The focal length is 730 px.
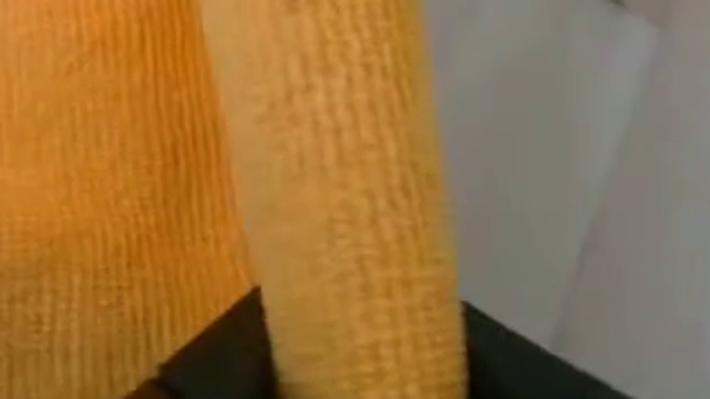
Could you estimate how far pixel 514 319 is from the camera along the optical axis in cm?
14.7

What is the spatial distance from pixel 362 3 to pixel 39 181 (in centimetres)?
6.3

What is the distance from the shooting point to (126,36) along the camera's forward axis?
4.74 inches

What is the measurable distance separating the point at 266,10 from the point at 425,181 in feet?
0.084

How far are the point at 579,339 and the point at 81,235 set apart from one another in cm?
9.9

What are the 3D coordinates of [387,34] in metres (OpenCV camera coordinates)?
(0.003, -0.018, 0.080)

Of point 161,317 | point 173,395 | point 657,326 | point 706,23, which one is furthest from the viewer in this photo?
point 706,23

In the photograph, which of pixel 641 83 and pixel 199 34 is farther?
pixel 641 83

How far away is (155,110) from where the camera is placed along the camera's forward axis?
0.119 meters

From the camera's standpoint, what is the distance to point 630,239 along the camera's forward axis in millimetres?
160

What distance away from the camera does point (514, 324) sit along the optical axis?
14.7 centimetres

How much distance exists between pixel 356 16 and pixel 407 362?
0.037 m

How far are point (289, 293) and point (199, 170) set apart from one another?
46 mm

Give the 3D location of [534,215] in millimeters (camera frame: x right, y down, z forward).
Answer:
(37, 3, 154)

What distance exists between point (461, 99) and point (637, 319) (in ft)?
0.192

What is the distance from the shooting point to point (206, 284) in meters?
0.113

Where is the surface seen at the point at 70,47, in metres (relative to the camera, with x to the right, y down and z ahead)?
(-0.048, -0.026, 0.118)

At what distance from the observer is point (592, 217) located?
158 millimetres

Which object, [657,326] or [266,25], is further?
[657,326]

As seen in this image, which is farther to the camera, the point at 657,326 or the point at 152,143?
the point at 657,326

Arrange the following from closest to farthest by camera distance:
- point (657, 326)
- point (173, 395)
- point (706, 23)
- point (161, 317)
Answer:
point (173, 395) < point (161, 317) < point (657, 326) < point (706, 23)

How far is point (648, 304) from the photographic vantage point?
0.158m

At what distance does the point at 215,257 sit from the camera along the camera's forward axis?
0.114 m
